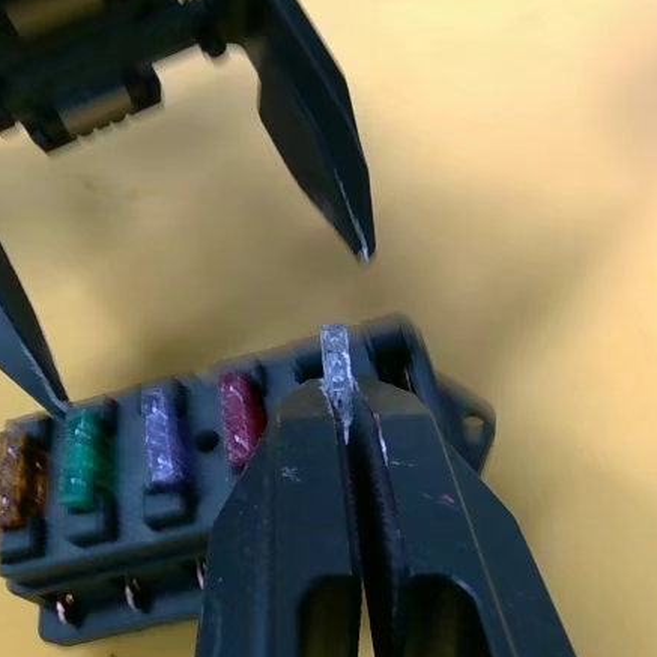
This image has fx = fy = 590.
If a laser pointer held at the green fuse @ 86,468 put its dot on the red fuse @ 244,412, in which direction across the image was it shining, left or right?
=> right
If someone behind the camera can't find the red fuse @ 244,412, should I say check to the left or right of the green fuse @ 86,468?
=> right
